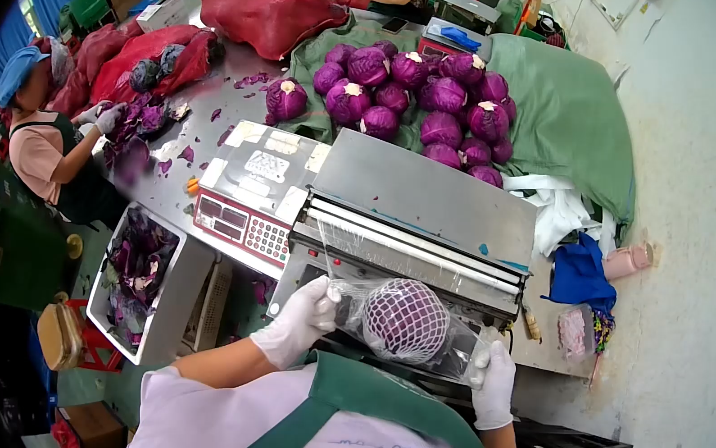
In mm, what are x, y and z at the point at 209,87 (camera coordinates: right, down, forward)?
(-579, -521, 862)

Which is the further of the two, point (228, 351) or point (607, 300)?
point (607, 300)

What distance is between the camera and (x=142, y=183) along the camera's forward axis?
719 mm

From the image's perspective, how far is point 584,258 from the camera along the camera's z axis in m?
0.594

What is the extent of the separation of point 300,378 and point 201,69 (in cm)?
106.9

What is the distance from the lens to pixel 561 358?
525 millimetres

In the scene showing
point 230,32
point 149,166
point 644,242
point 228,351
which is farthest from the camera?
point 230,32

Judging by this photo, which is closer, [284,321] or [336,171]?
[284,321]

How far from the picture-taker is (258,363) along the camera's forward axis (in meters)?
0.315

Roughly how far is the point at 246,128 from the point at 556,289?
0.926 meters

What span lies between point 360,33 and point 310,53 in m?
0.268

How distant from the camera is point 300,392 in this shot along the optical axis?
0.256m

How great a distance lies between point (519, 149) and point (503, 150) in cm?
9.7

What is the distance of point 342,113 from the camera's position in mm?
717

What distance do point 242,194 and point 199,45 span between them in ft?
2.421

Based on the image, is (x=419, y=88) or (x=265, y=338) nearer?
(x=265, y=338)

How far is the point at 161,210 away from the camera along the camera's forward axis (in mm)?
687

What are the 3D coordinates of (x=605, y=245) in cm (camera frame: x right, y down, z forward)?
(72.3, 6.1, 57.0)

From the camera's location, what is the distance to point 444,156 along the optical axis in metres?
0.628

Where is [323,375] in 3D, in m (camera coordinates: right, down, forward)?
(-0.042, 0.171, 0.279)

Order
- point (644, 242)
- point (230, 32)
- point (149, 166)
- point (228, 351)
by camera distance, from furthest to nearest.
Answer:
point (230, 32) > point (149, 166) > point (644, 242) > point (228, 351)

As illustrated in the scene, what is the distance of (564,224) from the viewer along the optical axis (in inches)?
23.55

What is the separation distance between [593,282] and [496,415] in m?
0.547
